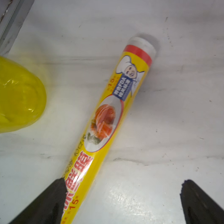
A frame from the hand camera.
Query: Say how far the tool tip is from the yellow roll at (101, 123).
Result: roughly 8.4 cm
